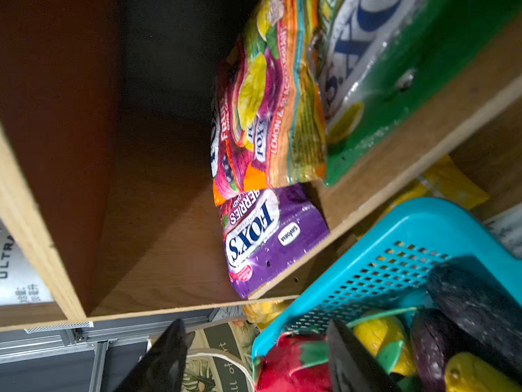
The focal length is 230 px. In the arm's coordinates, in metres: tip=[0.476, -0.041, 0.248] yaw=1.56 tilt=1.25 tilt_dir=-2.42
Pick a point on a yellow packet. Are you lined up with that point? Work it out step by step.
Yellow packet: pixel (446, 178)
Where the gripper would land if lowered straight down: (473, 307)
Offset right in the image ≈ 0.005 m, ignoring height (the point only appears left of the landing spot because of the viewpoint)
Offset up in the image ≈ 0.098 m
Image right, in the arm's axes = (cos(yaw), sin(yaw)) = (cos(1.56), sin(1.56)) = (0.011, 1.000)
Image up, in the arm's axes = (-sin(yaw), cos(yaw)) = (-1.000, 0.011)
Move = offset right × image right + offset up × image up = 0.005 × (0.011, 1.000) + 0.098 × (-1.000, 0.011) = (-0.098, 0.006) m
Goal = tip + move = (0.476, -0.041) + (-0.098, 0.006) = (0.378, -0.035) m
Length of the move = √((-0.098)² + 0.006²) = 0.098 m
Lined up (within 0.02 m)? 0.098 ≥ 0.02, so no
